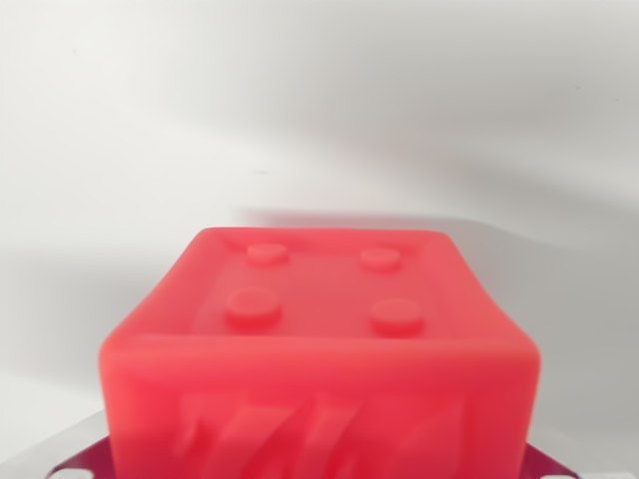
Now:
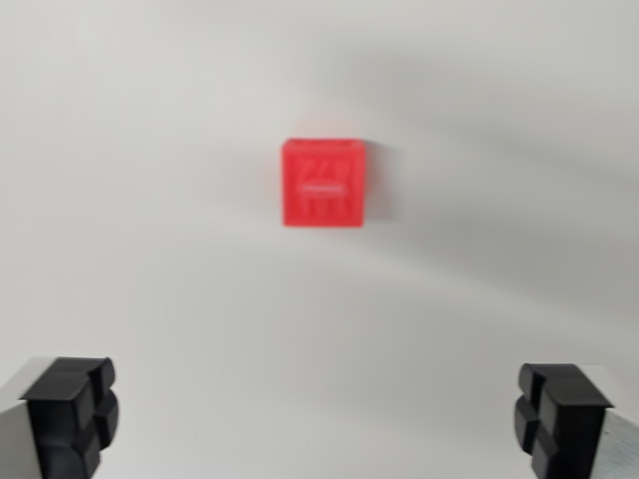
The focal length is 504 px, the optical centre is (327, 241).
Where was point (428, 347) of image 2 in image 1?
out of view
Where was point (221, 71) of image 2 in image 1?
[8, 16]
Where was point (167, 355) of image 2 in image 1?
out of view
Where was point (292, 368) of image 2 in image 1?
out of view
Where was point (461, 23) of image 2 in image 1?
out of view
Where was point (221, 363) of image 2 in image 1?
out of view
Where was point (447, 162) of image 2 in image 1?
out of view
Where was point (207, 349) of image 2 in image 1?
out of view
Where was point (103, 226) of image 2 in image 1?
out of view
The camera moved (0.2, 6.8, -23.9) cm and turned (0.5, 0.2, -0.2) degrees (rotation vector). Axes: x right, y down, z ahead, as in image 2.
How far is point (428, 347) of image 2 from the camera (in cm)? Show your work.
Same point in image 1: out of view, so can't triangulate
Depth by eye ≈ 41.5 cm
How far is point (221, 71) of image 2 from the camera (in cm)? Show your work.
Same point in image 1: (8, 16)
Lens distortion: small
Without the rotation = (8, 16) rotated by (-0.5, -0.2, 0.2) degrees = (8, 20)
Shift in x = 8 - 221 = -213 px
Pixels from centre = 8 - 327 = -319 px
Depth = (focal length * move right - pixels from centre * move ahead) / shift = (504 * 0.2 - (-319) * (-23.9)) / (-213) = (100.8 - 7624.1) / (-213) = -7523.3 / (-213) = 35.3 cm
